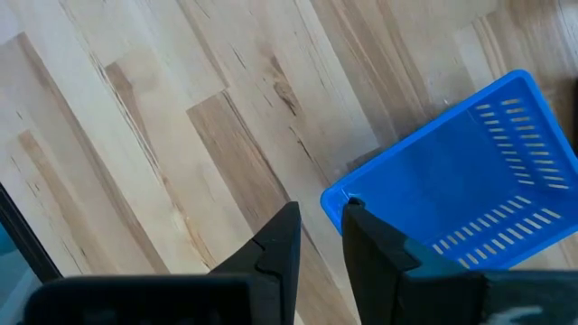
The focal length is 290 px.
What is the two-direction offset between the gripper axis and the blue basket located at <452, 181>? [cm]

12 cm right, 4 cm down

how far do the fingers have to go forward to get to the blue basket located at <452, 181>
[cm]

around 13 cm

